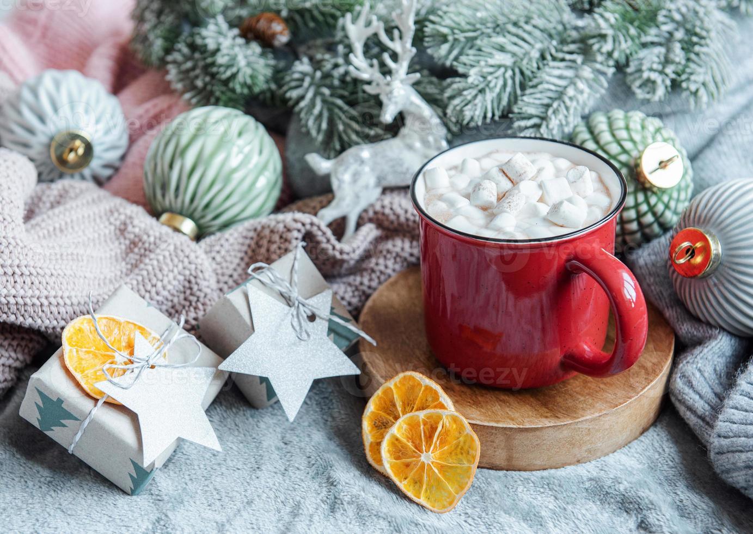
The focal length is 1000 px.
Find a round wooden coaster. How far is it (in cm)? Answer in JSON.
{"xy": [523, 412], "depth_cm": 43.1}
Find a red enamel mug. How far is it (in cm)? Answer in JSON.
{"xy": [528, 289], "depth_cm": 41.3}
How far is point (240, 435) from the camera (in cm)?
45.8
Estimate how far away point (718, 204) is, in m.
0.452
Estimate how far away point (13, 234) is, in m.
0.456
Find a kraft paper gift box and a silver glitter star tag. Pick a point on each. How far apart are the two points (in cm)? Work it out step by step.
Kraft paper gift box: pixel (108, 419), depth ≈ 41.5 cm
Silver glitter star tag: pixel (288, 350), depth ≈ 45.1 cm
Difference in the image plane ≈ 7.6 cm
Depth difference = 45.1 - 41.5 = 3.6 cm
Distance = √(difference in the image plane² + depth difference²) = √(7.6² + 3.6²) = 8.4 cm
